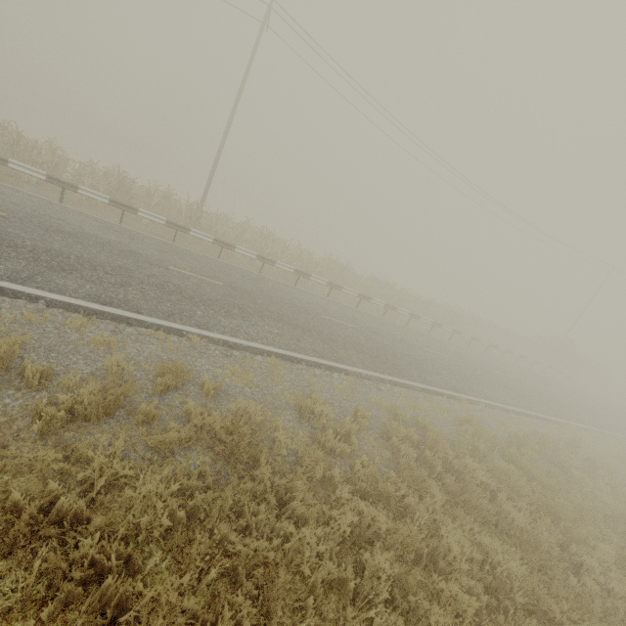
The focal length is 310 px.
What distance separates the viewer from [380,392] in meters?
9.27

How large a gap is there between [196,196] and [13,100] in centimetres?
3314

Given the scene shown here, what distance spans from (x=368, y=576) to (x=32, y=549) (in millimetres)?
3753

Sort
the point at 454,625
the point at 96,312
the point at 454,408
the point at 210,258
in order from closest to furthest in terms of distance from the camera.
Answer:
the point at 454,625 < the point at 96,312 < the point at 454,408 < the point at 210,258

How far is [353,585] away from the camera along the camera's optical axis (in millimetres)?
3756

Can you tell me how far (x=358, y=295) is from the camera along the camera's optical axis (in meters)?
17.5

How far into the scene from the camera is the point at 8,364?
4566mm

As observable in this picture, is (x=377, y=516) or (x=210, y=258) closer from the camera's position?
(x=377, y=516)

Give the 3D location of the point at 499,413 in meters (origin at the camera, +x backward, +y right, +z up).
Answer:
(-12.34, 7.34, -3.95)

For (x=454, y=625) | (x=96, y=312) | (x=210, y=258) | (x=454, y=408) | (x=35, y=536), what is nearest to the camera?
(x=35, y=536)

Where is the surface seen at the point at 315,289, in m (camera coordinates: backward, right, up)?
(-18.14, 0.14, 1.39)

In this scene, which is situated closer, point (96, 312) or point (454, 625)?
point (454, 625)

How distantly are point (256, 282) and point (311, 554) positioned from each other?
34.3 ft

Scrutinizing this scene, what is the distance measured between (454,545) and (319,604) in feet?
7.45

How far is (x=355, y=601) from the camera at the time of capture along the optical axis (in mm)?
3920

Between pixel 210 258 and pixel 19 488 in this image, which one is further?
pixel 210 258

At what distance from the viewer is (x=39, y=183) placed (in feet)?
42.7

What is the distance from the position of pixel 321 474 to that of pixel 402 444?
2652mm

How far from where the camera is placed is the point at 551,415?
15031mm

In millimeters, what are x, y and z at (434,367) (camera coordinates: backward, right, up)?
(-13352, 5195, -2316)

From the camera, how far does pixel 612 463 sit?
11.0 m

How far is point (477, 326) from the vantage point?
94.6 feet

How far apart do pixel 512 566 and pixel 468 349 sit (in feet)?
58.7
